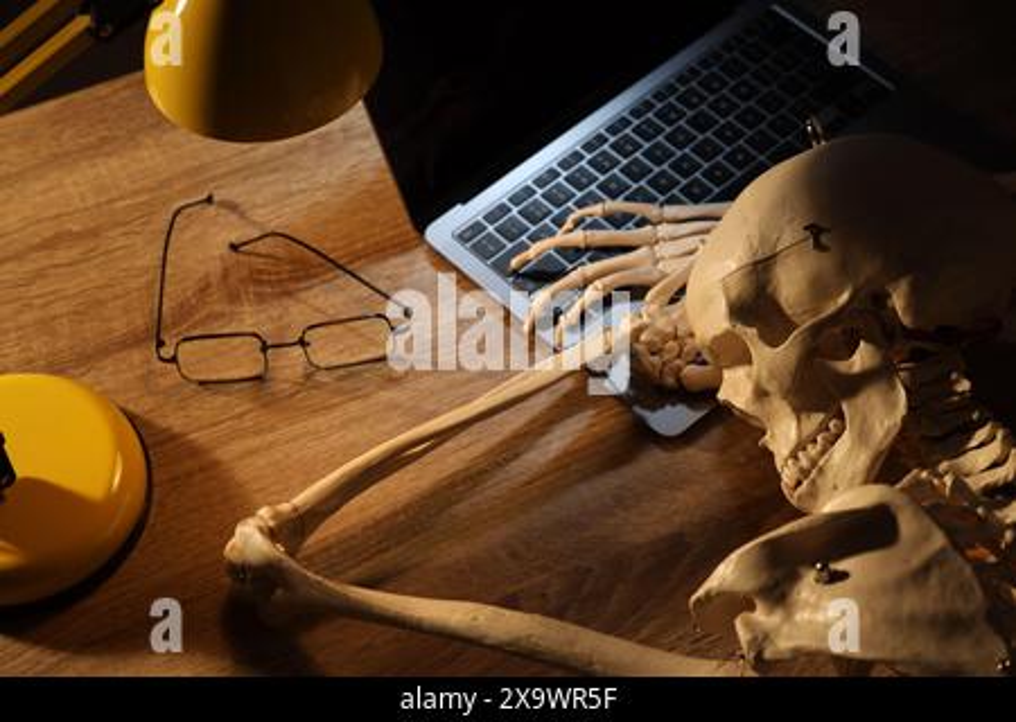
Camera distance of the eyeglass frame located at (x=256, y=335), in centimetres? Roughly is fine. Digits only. 131
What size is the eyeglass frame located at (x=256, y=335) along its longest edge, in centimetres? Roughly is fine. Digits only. 13
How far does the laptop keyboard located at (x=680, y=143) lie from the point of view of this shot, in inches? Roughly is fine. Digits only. 54
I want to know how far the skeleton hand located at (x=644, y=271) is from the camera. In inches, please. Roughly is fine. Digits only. 51
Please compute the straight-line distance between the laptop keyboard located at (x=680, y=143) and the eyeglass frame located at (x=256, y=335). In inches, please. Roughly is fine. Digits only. 10
